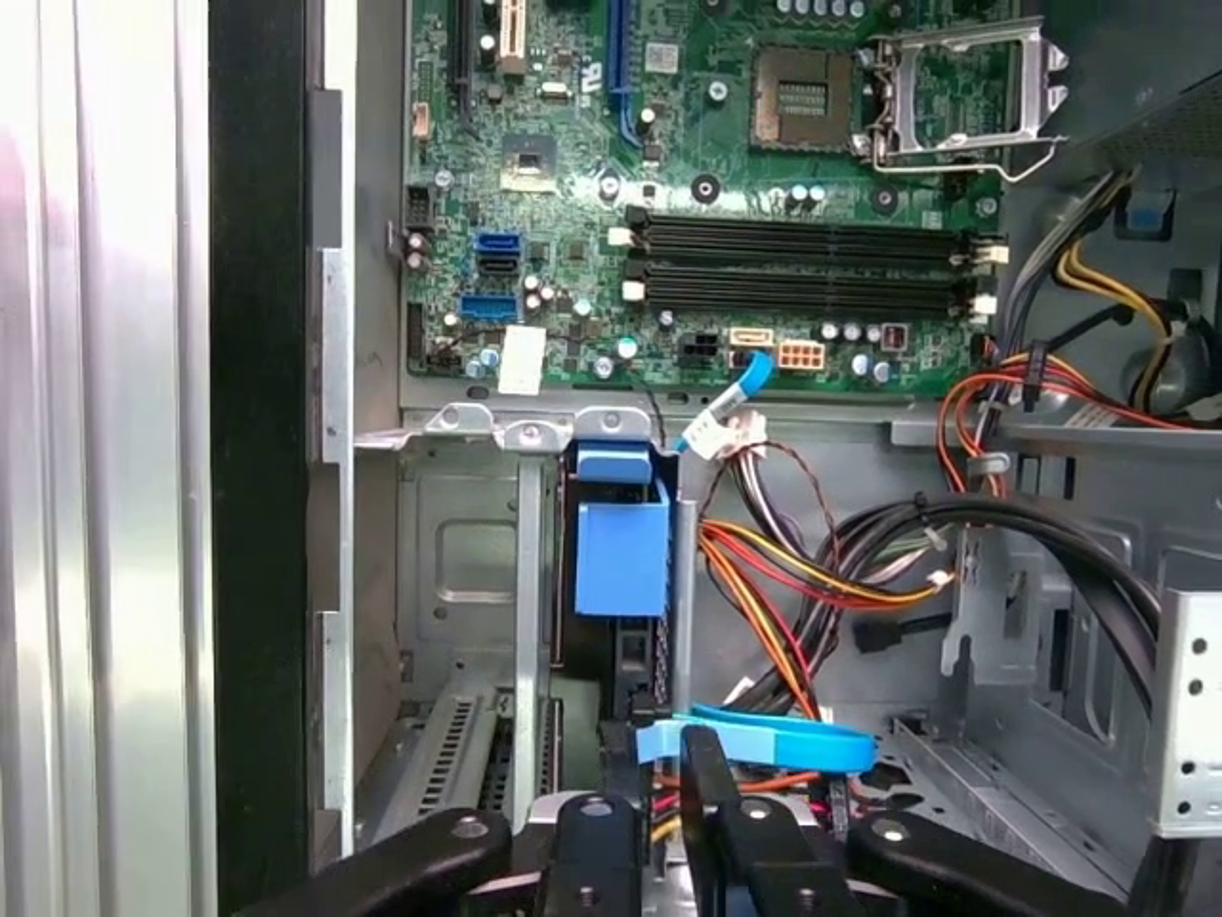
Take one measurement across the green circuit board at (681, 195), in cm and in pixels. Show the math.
Physical size ~ 24.3 cm
Endpoints: (410, 192), (1000, 199)
Size in the image = sqrt((1000 - 410)**2 + (199 - 192)**2) = 590 px
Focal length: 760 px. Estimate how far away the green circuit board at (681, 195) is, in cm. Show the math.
Depth = focal length * physical size / size in the image = 760 * 24.3 / 590 = 31.3 cm
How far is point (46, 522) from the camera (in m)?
0.32
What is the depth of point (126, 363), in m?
0.32
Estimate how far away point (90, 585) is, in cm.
32.3
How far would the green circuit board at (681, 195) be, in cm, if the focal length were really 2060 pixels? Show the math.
Depth = focal length * physical size / size in the image = 2060 * 24.3 / 590 = 84.8 cm
